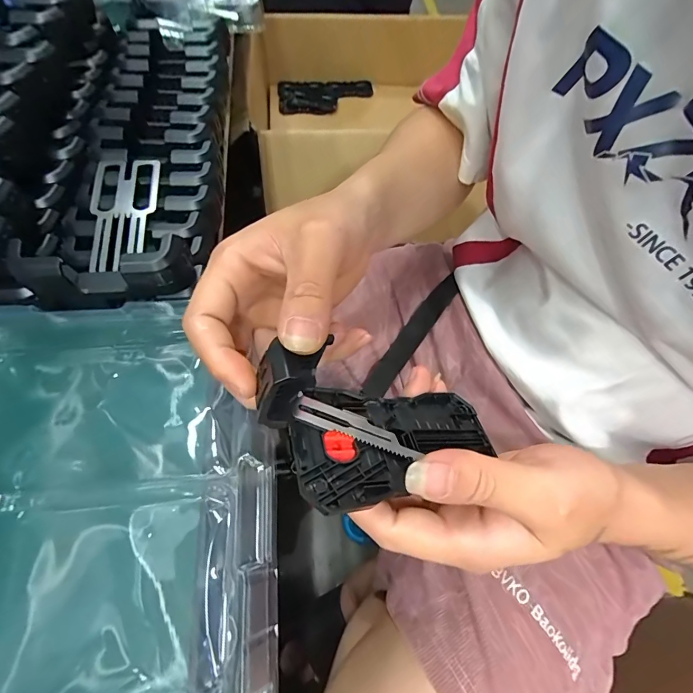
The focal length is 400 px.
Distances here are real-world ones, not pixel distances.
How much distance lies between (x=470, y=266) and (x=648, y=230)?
184 mm

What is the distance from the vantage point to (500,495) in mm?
157

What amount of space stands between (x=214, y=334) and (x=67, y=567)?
187mm

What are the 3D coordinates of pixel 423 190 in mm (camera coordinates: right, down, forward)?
(59, -119, 302)

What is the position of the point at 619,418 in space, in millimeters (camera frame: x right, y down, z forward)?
(221, 58, 321)

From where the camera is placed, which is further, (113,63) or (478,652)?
(113,63)

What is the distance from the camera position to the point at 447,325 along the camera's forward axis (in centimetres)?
42.1

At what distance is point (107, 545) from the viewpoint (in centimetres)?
24.7

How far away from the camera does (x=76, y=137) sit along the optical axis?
30.6 cm

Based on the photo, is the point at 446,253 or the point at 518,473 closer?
the point at 518,473

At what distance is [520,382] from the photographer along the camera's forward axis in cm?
35.4

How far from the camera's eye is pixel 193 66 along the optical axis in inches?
14.15

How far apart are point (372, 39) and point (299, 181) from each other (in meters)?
0.540

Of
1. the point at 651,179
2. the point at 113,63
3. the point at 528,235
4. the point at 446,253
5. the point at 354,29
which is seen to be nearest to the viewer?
the point at 651,179

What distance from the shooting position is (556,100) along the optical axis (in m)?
0.249

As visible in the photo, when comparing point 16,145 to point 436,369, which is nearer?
point 16,145

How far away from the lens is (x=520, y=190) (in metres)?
0.292

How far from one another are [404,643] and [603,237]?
0.312m

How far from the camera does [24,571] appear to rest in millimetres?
228

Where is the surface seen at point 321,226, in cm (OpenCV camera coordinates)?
(-1.1, -5.3, 17.6)

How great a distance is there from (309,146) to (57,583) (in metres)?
0.649

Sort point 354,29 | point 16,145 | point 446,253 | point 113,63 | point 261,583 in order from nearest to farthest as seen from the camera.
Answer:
point 261,583
point 16,145
point 113,63
point 446,253
point 354,29

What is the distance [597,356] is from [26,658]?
413mm
